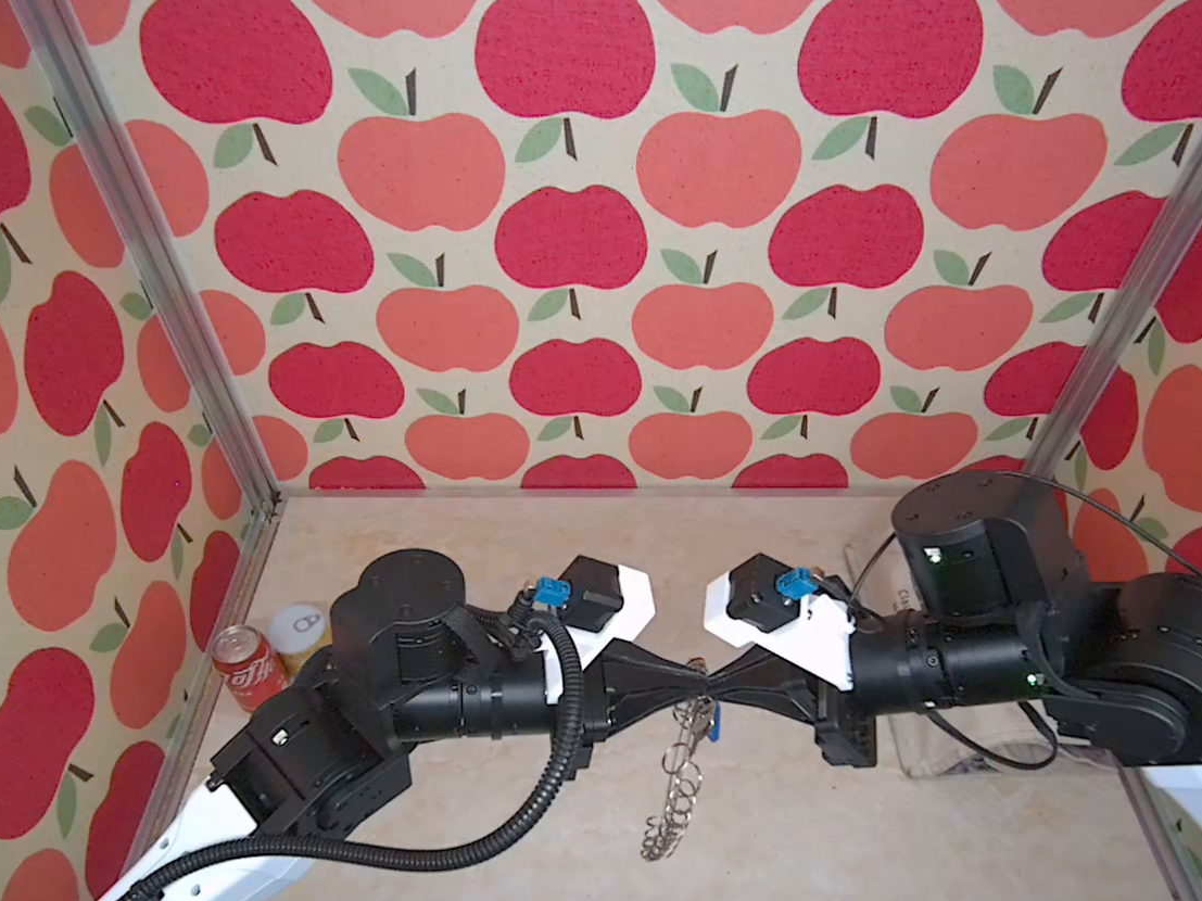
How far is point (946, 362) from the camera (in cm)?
110.9
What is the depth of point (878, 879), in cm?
86.5
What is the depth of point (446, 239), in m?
0.975
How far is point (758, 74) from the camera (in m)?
0.853
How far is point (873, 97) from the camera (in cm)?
87.0
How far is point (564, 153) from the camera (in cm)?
91.1
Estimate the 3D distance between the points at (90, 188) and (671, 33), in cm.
65.7
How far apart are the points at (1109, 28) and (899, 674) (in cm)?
79.8
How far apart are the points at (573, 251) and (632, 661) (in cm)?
68.0
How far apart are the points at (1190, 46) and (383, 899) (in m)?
1.217
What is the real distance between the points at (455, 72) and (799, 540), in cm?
74.7
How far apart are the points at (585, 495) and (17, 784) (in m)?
0.808
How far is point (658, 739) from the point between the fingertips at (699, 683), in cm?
4.6
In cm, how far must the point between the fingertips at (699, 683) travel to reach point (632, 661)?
5.5
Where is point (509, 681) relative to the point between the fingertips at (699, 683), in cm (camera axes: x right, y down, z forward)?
-12.0, -0.8, -4.7
